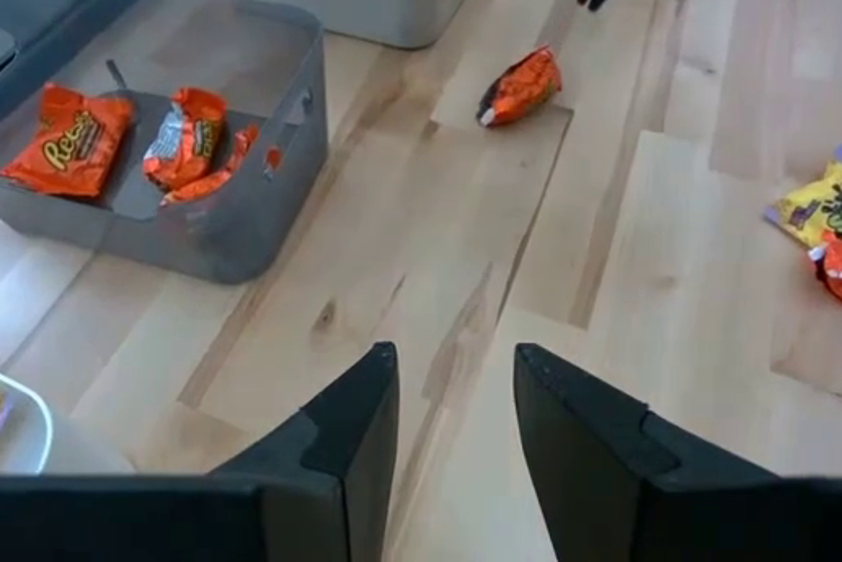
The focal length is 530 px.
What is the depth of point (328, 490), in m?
0.05
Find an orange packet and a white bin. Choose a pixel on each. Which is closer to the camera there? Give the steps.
Orange packet: at (62, 167), depth ≈ 30.7 cm
White bin: at (54, 441), depth ≈ 16.8 cm
Compare the depths: 16.8 < 30.7
Closer to the camera: white bin
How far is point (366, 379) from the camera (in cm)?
8.7
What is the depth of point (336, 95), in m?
0.36
